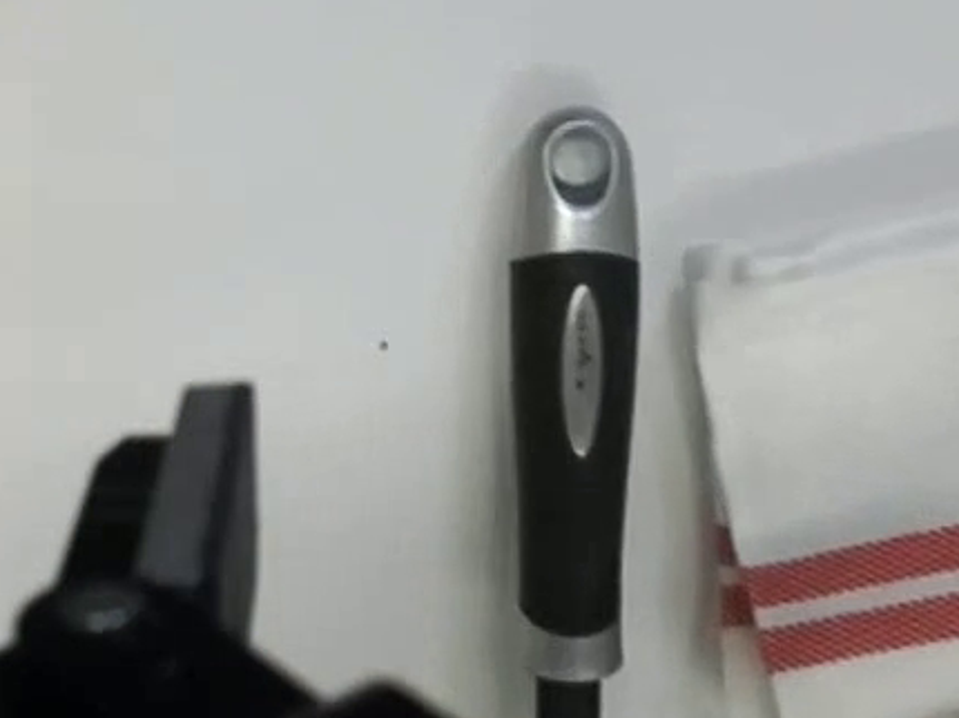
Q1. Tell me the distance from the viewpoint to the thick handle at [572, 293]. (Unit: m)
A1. roughly 0.371 m

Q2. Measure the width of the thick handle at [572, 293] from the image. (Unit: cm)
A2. roughly 2.5 cm

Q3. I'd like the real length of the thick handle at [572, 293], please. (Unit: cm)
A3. roughly 10.1 cm

